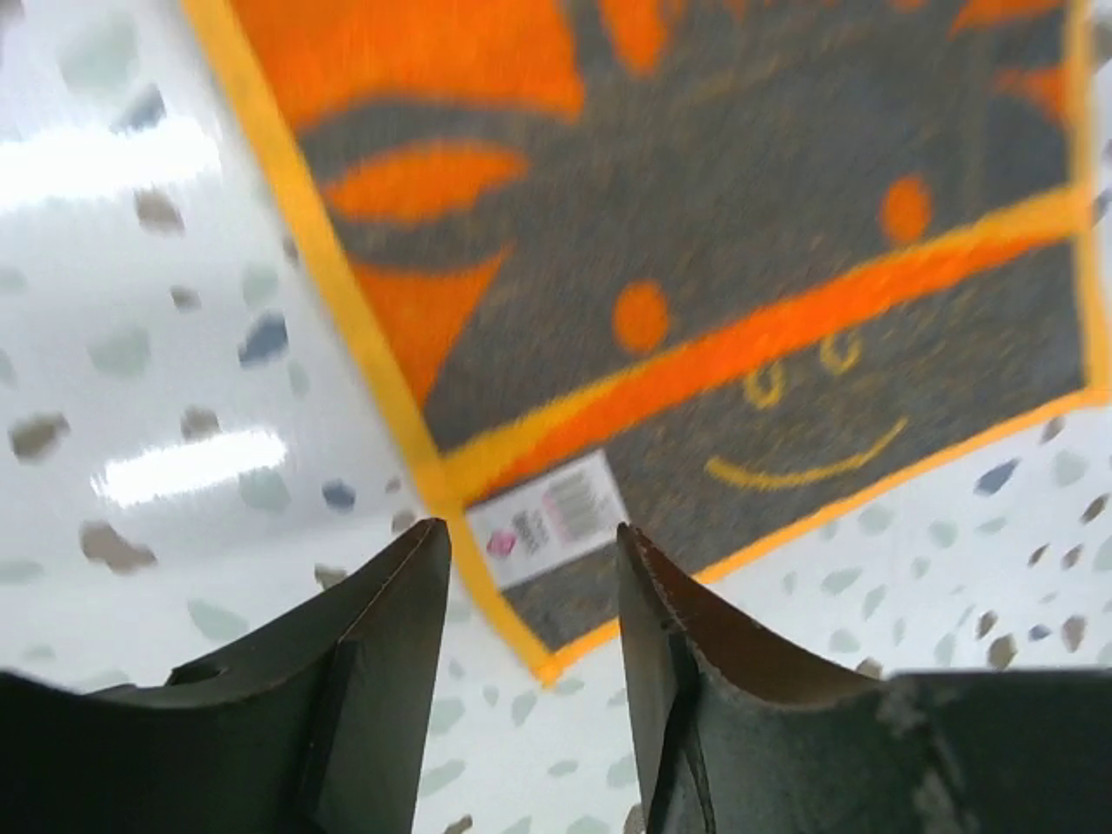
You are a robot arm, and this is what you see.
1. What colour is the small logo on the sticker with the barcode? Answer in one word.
Pink
2. What is the depth value of the white label seen at 548,516, in centimetres?
Its depth is about 21.7cm.
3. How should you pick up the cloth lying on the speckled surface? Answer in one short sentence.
Pinch a corner or edge of the fabric gently and lift it slowly.
4. Along whichever side is longest, how long is the white label seen at 548,516, in centimetres?
Probably 4.7cm.
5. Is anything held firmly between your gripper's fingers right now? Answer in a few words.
No, the fingers are open.
